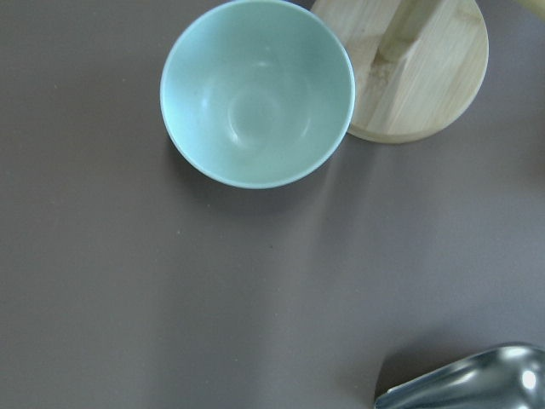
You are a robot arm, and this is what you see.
**Checking: how far is the point at (341, 381) from my camera right now? Report lengths in inches.**
12.6

**The point at (254, 169) — depth? Report lengths in inches.**
11.8

**What's the distance to the point at (233, 254) from the camera position? Report lengths in inches.**
12.8

